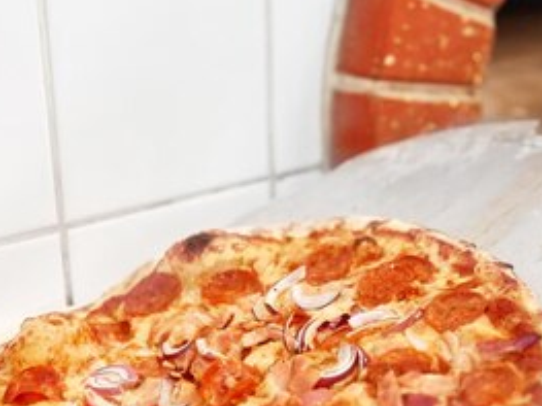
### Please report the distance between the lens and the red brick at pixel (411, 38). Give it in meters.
Estimated at 1.142 m.

